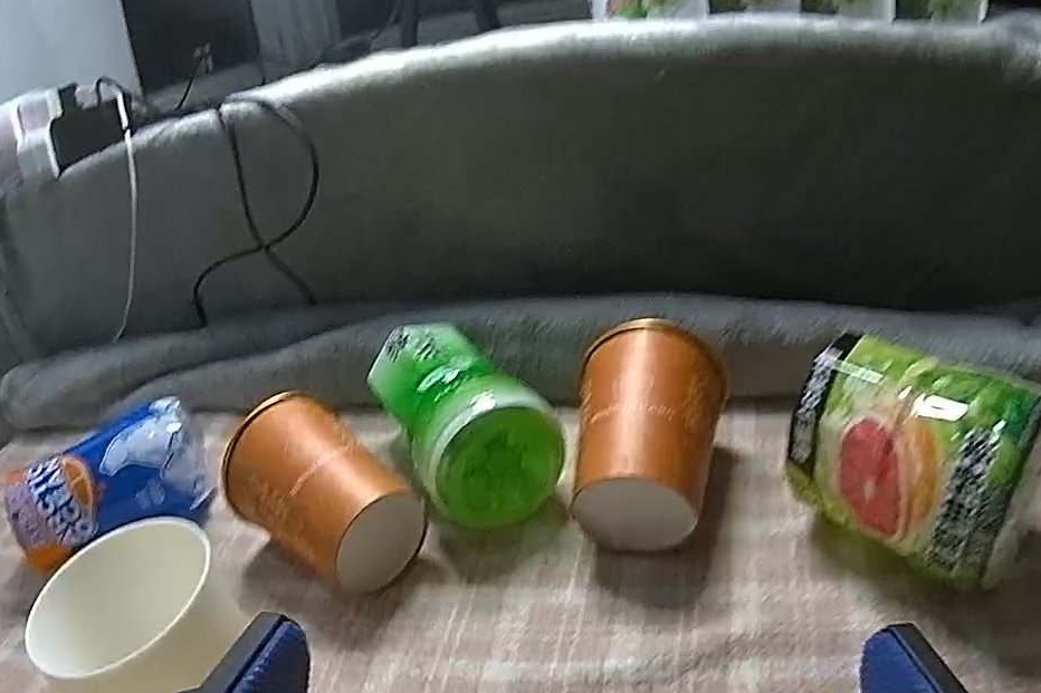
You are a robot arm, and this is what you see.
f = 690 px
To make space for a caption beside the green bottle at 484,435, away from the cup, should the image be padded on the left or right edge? left
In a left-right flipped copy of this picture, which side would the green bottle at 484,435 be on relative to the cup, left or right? right
